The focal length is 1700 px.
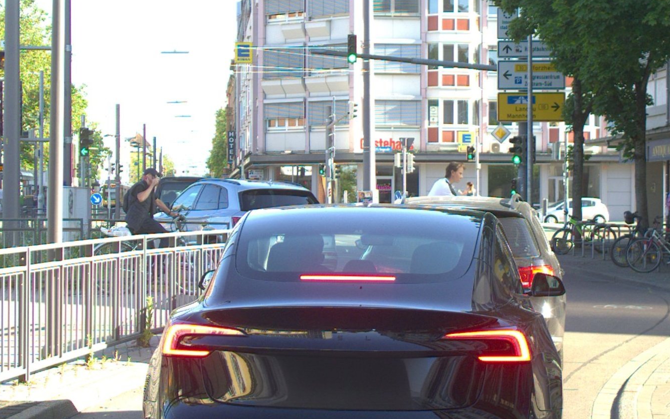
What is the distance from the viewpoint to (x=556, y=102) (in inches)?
1933

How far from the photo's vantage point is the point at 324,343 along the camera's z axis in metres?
6.83

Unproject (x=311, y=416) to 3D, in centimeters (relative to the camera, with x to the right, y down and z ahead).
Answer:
(-10, 83, 684)

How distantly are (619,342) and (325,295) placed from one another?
415 inches

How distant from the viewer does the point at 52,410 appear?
10.7 meters

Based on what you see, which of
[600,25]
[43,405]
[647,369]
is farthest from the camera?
[600,25]

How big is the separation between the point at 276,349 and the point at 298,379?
0.17 metres

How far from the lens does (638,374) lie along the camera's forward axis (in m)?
14.2

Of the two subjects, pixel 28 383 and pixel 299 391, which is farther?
pixel 28 383

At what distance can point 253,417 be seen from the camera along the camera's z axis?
696 cm

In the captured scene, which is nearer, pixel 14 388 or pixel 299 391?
pixel 299 391

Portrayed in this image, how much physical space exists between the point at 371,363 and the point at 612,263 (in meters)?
30.3

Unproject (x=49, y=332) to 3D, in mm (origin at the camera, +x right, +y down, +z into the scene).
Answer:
(-1995, 854, 11880)

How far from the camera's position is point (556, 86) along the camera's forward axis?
4910 centimetres

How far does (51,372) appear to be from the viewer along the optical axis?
1235 cm

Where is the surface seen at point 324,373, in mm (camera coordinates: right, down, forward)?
(-41, 659, 6862)

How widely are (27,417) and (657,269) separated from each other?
2468cm

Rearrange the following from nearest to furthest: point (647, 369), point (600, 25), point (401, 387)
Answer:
point (401, 387), point (647, 369), point (600, 25)

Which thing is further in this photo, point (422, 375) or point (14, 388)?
point (14, 388)

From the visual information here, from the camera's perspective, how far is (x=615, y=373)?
1419 centimetres

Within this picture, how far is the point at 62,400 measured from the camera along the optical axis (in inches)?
440

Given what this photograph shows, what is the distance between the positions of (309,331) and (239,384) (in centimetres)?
37

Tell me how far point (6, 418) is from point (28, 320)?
1.31 metres
